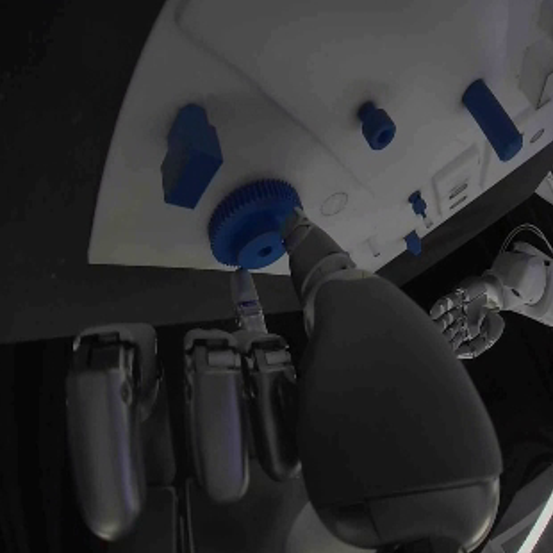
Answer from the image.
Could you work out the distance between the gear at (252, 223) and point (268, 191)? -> approx. 17 mm
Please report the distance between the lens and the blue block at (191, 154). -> approx. 69 mm
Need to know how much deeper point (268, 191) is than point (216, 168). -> approx. 50 mm
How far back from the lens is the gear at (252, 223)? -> approx. 132 mm
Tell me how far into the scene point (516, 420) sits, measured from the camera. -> approx. 601 mm
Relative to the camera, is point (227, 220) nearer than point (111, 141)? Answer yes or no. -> no
